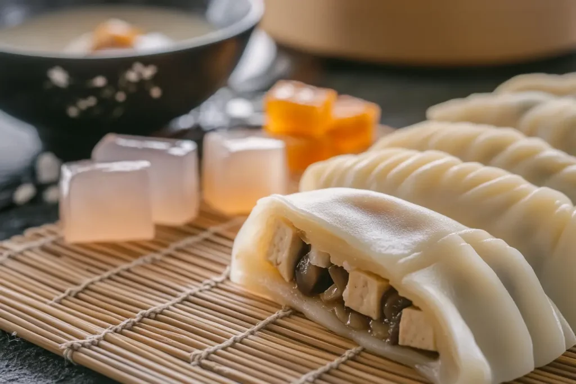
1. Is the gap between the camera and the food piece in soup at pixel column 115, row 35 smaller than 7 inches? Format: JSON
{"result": false}
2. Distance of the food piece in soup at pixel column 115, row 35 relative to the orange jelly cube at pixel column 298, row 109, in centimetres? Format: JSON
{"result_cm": 6.8}
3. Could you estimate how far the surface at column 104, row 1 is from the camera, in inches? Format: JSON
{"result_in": 17.3}
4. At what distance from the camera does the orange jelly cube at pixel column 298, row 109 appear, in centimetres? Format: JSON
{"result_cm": 38.5}
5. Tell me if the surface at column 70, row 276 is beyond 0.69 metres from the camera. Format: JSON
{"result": false}
